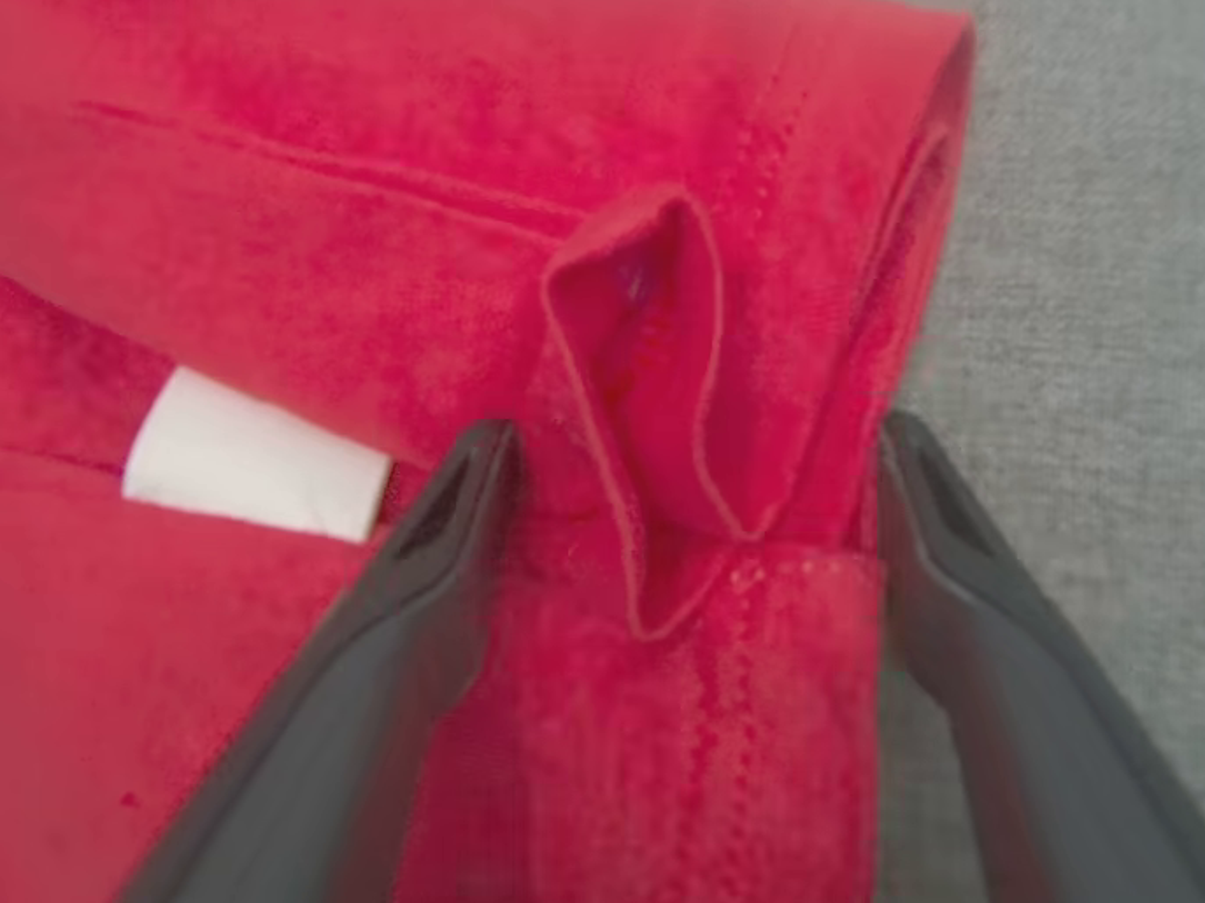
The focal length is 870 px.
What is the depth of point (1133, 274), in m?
0.094
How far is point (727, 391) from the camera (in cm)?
9.2
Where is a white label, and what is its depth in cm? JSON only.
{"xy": [258, 476], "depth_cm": 9.7}
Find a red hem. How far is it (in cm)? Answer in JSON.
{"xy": [648, 363], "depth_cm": 9.2}
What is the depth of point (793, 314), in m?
0.091
